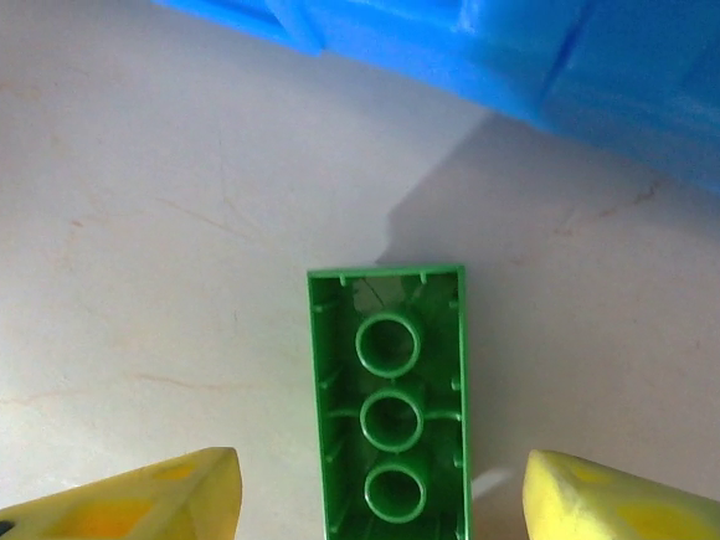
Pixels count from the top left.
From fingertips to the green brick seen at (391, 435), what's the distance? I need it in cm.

1.5cm from the fingertips.

